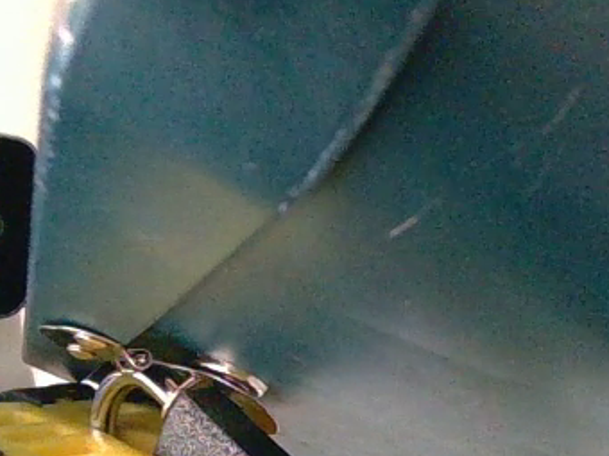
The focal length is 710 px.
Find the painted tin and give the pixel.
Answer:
(568,140)

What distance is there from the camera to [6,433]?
4.33 inches

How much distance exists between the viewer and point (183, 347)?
0.360ft

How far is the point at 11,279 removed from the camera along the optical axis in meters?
0.17

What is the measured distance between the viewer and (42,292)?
11.0cm

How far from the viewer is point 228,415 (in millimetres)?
104

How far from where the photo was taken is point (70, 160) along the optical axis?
7.4 cm

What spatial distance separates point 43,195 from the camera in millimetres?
83

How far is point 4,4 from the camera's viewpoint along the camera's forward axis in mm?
734
